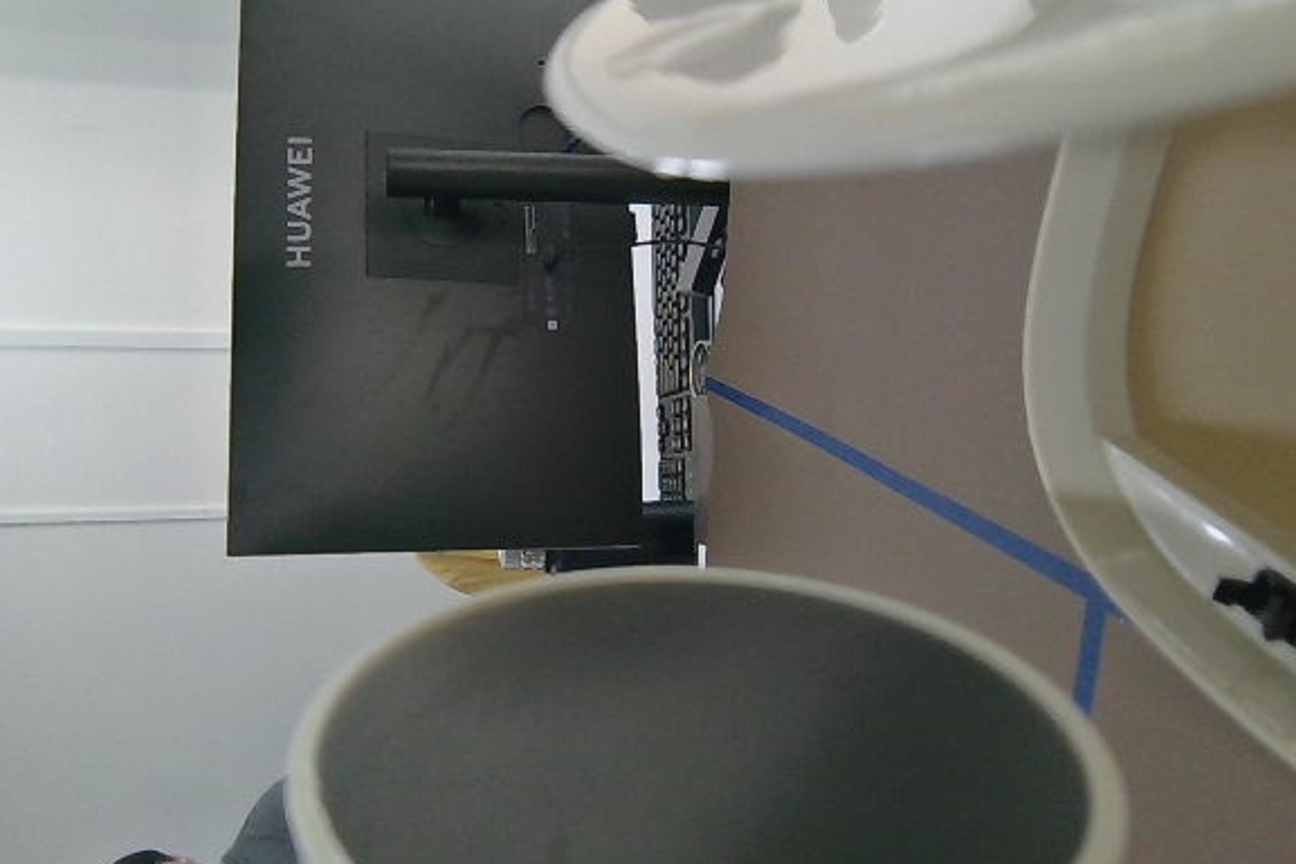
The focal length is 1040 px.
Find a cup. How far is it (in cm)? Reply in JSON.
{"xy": [616, 764], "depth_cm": 14.7}
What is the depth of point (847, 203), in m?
0.55
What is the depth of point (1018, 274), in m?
0.41
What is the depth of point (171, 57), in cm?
237.2
